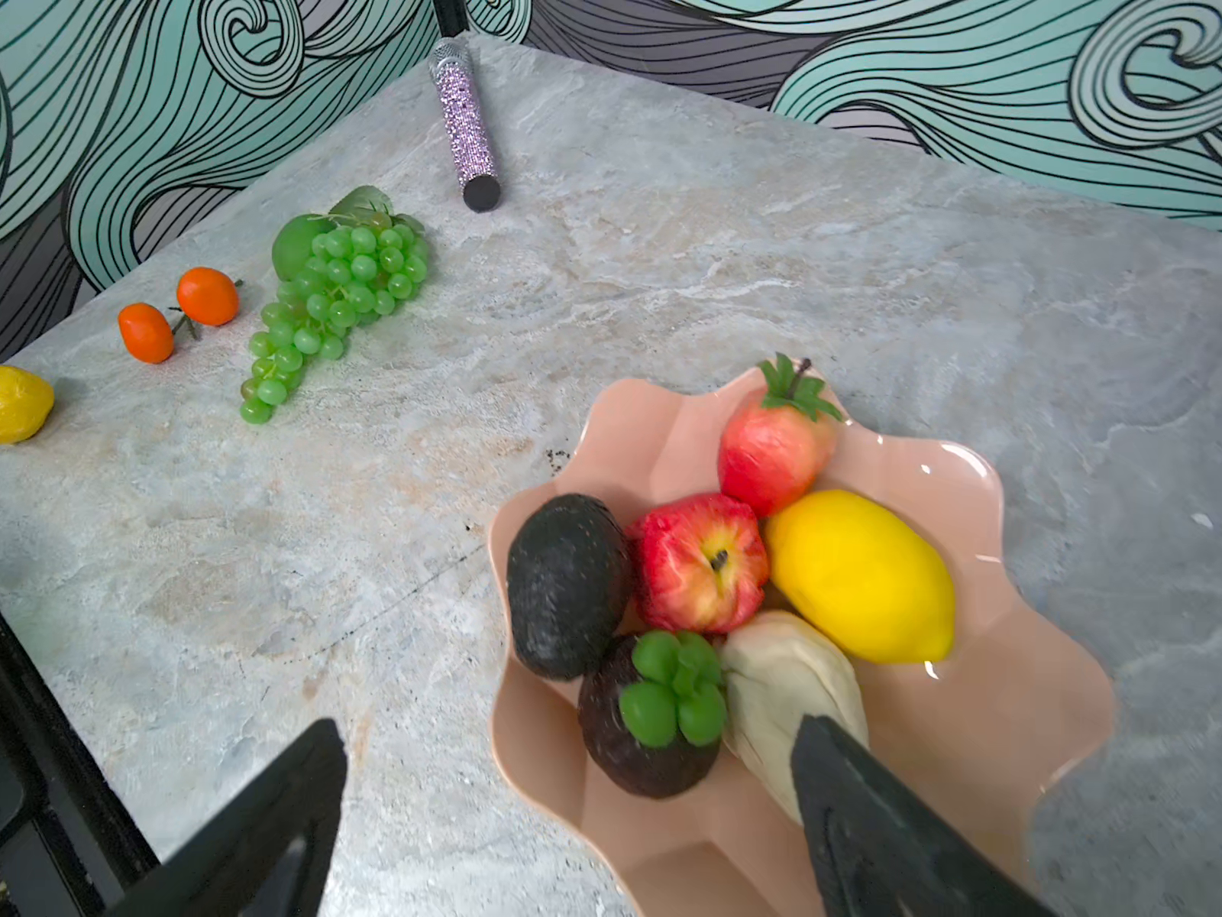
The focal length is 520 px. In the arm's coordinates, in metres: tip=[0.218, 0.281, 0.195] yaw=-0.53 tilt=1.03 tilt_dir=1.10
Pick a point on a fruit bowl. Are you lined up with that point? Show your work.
Fruit bowl: pixel (1005, 714)
Where the gripper would land if lowered straight down: (596, 774)
Offset right in the image ≈ 0.170 m
Offset up in the image ≈ 0.018 m
Image right, in the arm's axes = (cos(yaw), sin(yaw)) = (cos(-0.53), sin(-0.53)) = (0.863, -0.506)
Image up, in the arm's axes = (-sin(yaw), cos(yaw)) = (0.506, 0.863)
Move = offset right * image right + offset up * image up = 0.170 * (0.863, -0.506) + 0.018 * (0.506, 0.863) = (0.156, -0.070) m
New position = tip + move = (0.218, 0.281) + (0.156, -0.070) = (0.374, 0.211) m
Length of the move = sqrt(0.156^2 + (-0.070)^2) = 0.171 m
Lined up (within 0.02 m)? 0.171 >= 0.02, so no
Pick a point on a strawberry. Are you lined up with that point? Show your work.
Strawberry: pixel (775, 452)
Where the gripper would land if lowered straight down: (596, 774)
Offset right in the image ≈ 0.089 m
Offset up in the image ≈ 0.118 m
Image right, in the arm's axes = (cos(yaw), sin(yaw)) = (cos(-0.53), sin(-0.53)) = (0.863, -0.506)
Image up, in the arm's axes = (-sin(yaw), cos(yaw)) = (0.506, 0.863)
Move = offset right * image right + offset up * image up = 0.089 * (0.863, -0.506) + 0.118 * (0.506, 0.863) = (0.137, 0.057) m
New position = tip + move = (0.218, 0.281) + (0.137, 0.057) = (0.355, 0.338) m
Length of the move = sqrt(0.137^2 + 0.057^2) = 0.148 m
Lined up (within 0.02 m)? 0.148 >= 0.02, so no
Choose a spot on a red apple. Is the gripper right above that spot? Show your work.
Red apple: pixel (697, 565)
Where the gripper would land if lowered straight down: (596, 774)
Offset right in the image ≈ 0.048 m
Offset up in the image ≈ 0.074 m
Image right, in the arm's axes = (cos(yaw), sin(yaw)) = (cos(-0.53), sin(-0.53)) = (0.863, -0.506)
Image up, in the arm's axes = (-sin(yaw), cos(yaw)) = (0.506, 0.863)
Move = offset right * image right + offset up * image up = 0.048 * (0.863, -0.506) + 0.074 * (0.506, 0.863) = (0.079, 0.040) m
New position = tip + move = (0.218, 0.281) + (0.079, 0.040) = (0.297, 0.321) m
Length of the move = sqrt(0.079^2 + 0.040^2) = 0.089 m
Lined up (within 0.02 m)? 0.089 >= 0.02, so no
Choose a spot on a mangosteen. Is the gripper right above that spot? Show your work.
Mangosteen: pixel (645, 731)
Where the gripper would land if lowered straight down: (596, 774)
Offset right in the image ≈ 0.021 m
Offset up in the image ≈ 0.012 m
Image right, in the arm's axes = (cos(yaw), sin(yaw)) = (cos(-0.53), sin(-0.53)) = (0.863, -0.506)
Image up, in the arm's axes = (-sin(yaw), cos(yaw)) = (0.506, 0.863)
Move = offset right * image right + offset up * image up = 0.021 * (0.863, -0.506) + 0.012 * (0.506, 0.863) = (0.024, 0.000) m
New position = tip + move = (0.218, 0.281) + (0.024, 0.000) = (0.242, 0.281) m
Length of the move = sqrt(0.024^2 + 0.000^2) = 0.024 m
Lined up (within 0.02 m)? 0.024 >= 0.02, so no
